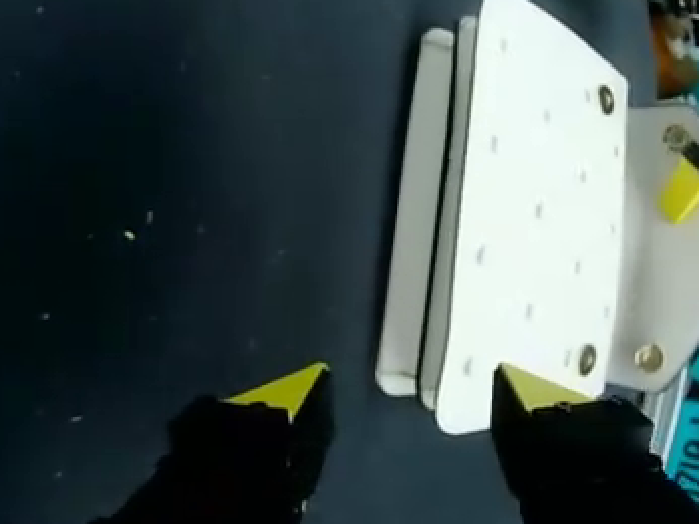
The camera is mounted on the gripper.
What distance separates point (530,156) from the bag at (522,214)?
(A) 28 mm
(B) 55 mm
A
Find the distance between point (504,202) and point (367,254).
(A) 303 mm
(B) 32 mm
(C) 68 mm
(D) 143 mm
C
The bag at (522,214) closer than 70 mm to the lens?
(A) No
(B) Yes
A
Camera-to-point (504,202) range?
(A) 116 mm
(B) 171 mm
B
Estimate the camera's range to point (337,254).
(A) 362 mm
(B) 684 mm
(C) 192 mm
C
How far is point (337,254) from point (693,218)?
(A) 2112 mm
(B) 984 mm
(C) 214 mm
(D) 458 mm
C
